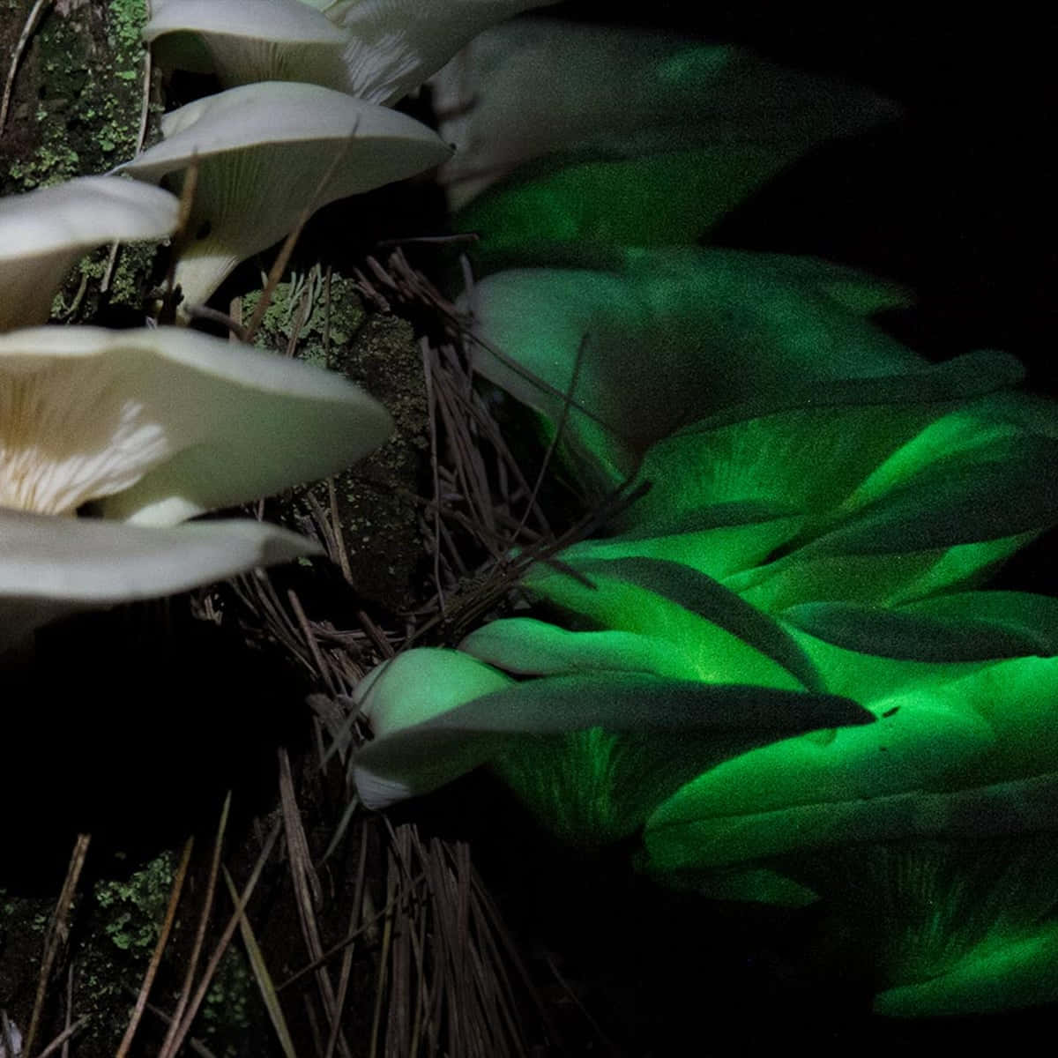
Along the camera's viewing axis, the white mushroom cap at (275, 164) is 45 cm out.
Along the camera's viewing axis, the glowing green mushroom at (572, 734) is 42 cm out.
Along the camera's viewing axis, the fan-shaped mushroom cap at (636, 106) is 56 cm out.
Along the camera's viewing axis, the mushroom at (692, 344) is 53 cm out.
The longest measurement of the fan-shaped mushroom cap at (636, 106) is around 16 cm.
